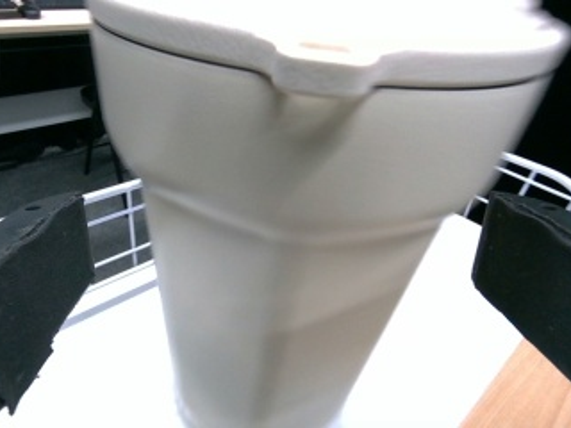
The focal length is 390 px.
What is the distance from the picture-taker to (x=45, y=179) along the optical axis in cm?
173.9

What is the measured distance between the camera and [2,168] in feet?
5.77

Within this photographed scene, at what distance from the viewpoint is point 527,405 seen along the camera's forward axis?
168 millimetres

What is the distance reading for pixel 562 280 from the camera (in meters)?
0.07

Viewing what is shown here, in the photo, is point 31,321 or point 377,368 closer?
point 31,321

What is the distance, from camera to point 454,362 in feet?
0.59

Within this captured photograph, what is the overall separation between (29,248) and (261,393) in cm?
6.7

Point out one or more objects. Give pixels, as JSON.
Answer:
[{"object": "cup", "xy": [297, 241]}]

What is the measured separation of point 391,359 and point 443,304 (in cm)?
5.2

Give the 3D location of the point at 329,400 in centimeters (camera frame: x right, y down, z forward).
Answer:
(1.3, 5.6, 11.6)

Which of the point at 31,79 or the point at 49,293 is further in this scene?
the point at 31,79

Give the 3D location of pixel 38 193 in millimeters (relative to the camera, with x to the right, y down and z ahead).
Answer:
(-1102, -92, 1637)

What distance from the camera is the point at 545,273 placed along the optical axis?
0.08 metres

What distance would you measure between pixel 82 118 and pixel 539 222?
87.32 inches

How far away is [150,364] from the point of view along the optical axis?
0.16 metres

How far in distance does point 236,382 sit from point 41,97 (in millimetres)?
1932

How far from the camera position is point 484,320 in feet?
0.67

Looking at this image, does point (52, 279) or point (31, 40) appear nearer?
point (52, 279)
